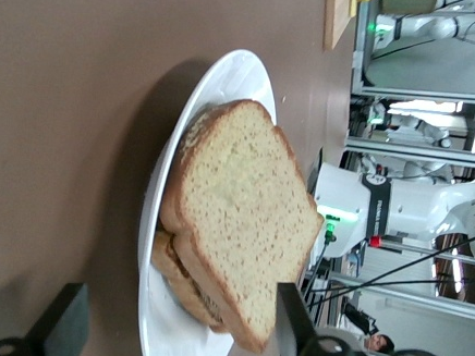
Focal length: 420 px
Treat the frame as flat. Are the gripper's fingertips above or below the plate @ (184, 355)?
above
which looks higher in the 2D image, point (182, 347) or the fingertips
the fingertips
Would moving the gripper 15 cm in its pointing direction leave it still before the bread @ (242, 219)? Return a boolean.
false
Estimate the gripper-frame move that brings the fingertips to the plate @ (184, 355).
0.5 cm to the left, 8.4 cm down, 9.6 cm forward
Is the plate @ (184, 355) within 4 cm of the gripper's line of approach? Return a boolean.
false
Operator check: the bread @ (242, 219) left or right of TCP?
right
